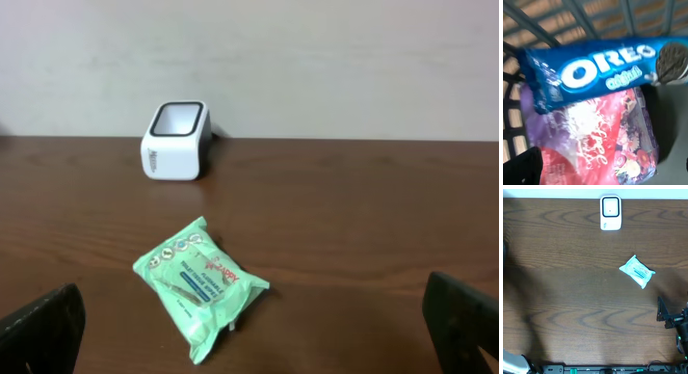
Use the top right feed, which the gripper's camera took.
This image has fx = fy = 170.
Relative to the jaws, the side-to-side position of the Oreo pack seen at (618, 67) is 0.4 centimeters to the right.
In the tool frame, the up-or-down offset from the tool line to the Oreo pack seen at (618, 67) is 2.9 centimeters up.
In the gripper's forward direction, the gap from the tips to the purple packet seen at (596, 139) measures 5.6 centimeters.
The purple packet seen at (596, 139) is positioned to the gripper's left.
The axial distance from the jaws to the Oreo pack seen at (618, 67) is 7.3 centimeters.
